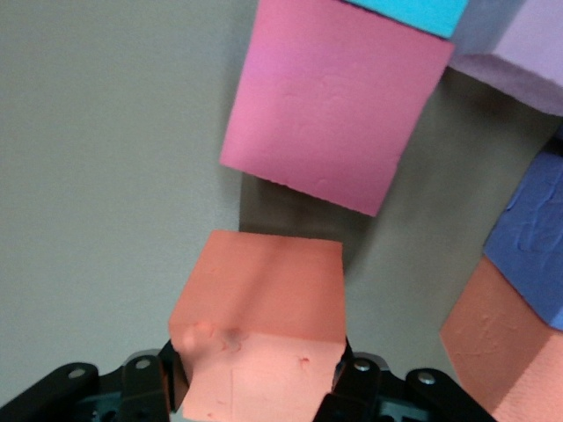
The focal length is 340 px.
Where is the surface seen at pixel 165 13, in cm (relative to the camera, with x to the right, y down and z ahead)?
(-5.4, -9.2, 15.4)

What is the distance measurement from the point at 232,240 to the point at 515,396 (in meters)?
0.14

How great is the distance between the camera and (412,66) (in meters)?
0.10

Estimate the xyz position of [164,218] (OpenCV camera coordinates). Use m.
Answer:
(-0.069, 0.002, 0.196)

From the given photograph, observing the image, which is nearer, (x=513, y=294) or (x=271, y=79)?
(x=271, y=79)

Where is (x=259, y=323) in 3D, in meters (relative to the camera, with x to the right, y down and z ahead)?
(-0.009, 0.038, 0.118)

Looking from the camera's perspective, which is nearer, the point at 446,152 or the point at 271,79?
the point at 271,79

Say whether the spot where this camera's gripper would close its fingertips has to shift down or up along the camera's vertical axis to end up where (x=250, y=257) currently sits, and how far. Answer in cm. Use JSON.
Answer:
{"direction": "up", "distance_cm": 4.4}

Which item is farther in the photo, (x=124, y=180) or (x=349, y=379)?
(x=124, y=180)

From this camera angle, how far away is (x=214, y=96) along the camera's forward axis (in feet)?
0.55

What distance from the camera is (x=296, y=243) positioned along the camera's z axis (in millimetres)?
160

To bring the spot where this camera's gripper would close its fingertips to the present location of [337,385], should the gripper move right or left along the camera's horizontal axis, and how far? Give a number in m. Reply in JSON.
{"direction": "right", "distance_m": 0.026}

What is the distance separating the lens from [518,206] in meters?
0.17

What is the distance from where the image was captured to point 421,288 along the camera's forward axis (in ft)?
0.65

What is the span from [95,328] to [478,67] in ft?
0.88

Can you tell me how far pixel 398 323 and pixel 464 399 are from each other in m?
0.12

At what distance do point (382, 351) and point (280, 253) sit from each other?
117mm

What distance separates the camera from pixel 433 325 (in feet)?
0.68

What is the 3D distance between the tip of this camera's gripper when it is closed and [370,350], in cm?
9.1

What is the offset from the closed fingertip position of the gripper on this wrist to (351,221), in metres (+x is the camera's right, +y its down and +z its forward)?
(0.047, -0.058, 0.021)

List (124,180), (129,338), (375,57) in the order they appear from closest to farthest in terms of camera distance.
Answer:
(375,57) < (124,180) < (129,338)

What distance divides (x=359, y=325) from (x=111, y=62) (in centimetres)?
20.1

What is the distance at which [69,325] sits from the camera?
238mm

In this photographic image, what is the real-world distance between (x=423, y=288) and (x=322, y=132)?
0.429 ft

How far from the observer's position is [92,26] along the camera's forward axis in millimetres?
159

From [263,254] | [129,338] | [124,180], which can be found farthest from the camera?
[129,338]

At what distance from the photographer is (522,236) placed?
0.16 metres
